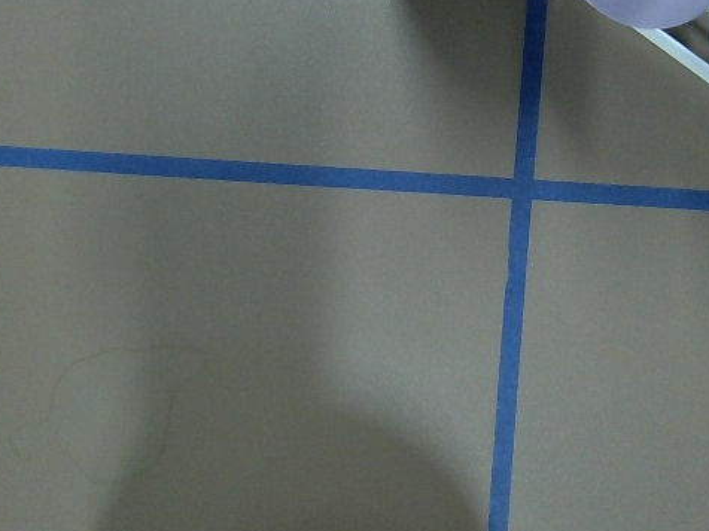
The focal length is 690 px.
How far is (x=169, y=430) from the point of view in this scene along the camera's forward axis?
0.353 m

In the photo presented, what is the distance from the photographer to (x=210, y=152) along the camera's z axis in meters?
0.341

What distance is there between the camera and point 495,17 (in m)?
0.328

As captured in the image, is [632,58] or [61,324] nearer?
[632,58]

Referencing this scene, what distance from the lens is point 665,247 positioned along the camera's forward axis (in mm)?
332

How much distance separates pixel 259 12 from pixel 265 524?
0.834ft

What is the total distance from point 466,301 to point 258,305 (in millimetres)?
103

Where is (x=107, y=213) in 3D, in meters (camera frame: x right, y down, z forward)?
(-0.122, -0.026, 0.346)

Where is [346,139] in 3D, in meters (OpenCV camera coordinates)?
(-0.004, -0.062, 0.337)

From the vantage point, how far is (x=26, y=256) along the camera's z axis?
0.350 metres

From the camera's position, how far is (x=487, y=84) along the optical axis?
0.331 m

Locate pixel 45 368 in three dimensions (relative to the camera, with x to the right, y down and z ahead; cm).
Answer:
(-15.4, 5.1, 35.4)

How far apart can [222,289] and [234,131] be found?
7.8cm

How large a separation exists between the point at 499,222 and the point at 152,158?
0.174m

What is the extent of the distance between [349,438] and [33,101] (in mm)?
229

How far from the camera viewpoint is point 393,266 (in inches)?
13.41

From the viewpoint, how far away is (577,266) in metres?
0.335

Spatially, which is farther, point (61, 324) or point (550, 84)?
point (61, 324)

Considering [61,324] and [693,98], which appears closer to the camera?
[693,98]

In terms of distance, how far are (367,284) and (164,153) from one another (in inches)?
4.69

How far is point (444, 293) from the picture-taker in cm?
34.0
